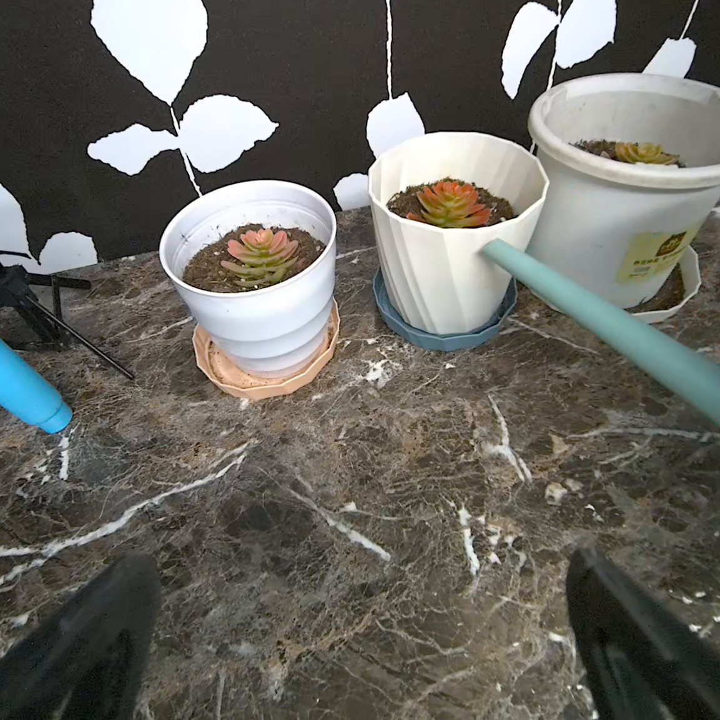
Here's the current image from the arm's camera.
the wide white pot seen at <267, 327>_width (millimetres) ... 123
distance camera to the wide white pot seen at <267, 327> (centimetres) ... 30
